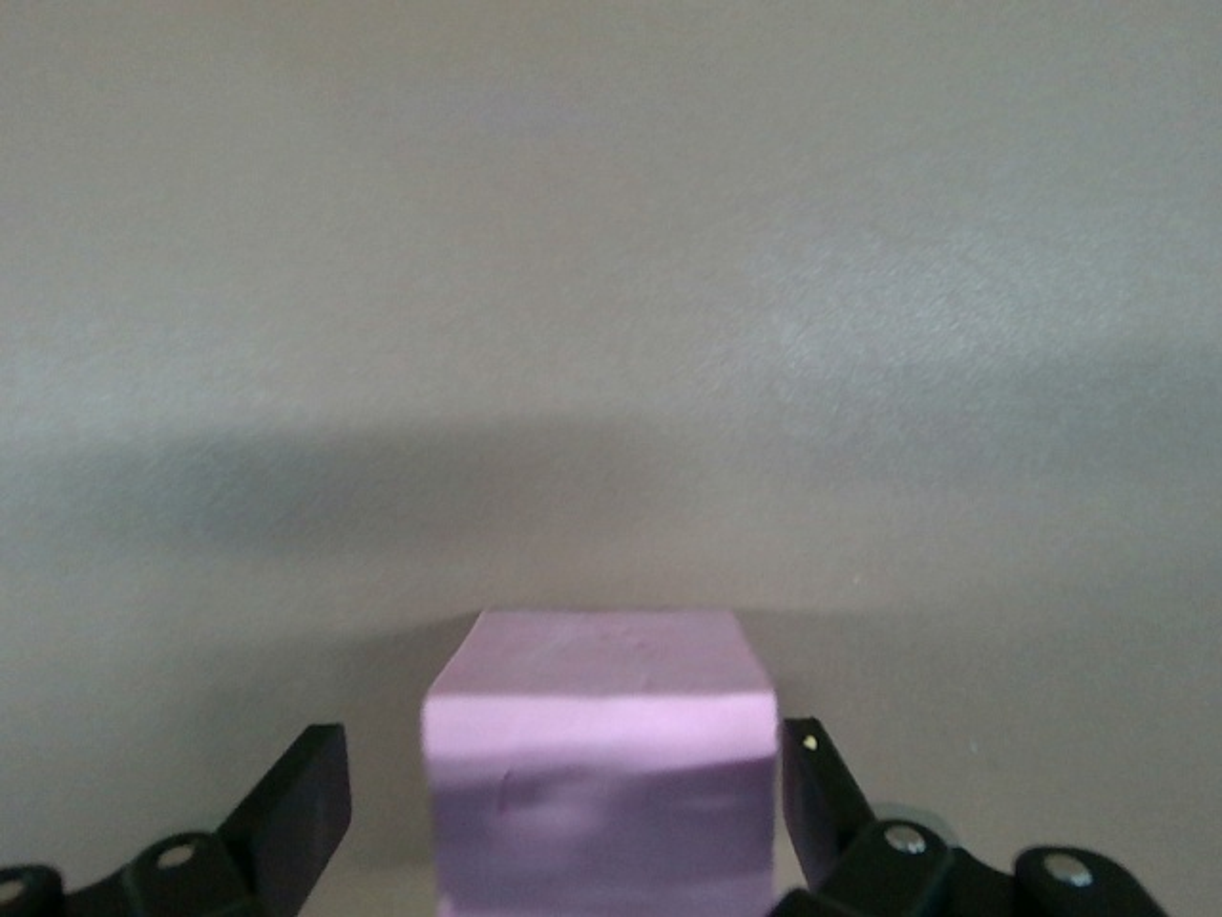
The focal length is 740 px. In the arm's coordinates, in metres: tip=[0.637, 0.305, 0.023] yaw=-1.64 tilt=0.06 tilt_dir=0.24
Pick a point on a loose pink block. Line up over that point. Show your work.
Loose pink block: at (602, 774)
Going straight down, the gripper lands at: (567, 730)
Offset right in the picture ≈ 0.010 m
Offset up in the picture ≈ 0.007 m (measured in the arm's xy plane; from this camera angle, the point appears below the landing spot)
Picture right, in the arm's axes = (cos(yaw), sin(yaw)) = (cos(-1.64), sin(-1.64)) = (-0.069, -0.998)
Picture up, in the arm's axes = (-sin(yaw), cos(yaw)) = (0.998, -0.069)
Move = offset right · picture right + offset up · picture up = 0.010 · (-0.069, -0.998) + 0.007 · (0.998, -0.069) = (0.006, -0.010) m
New position = tip + move = (0.637, 0.305) + (0.006, -0.010) = (0.643, 0.295) m
Length of the move = √(0.006² + (-0.010)²) = 0.012 m
Already lined up (within 0.02 m)? 0.012 < 0.02, so yes
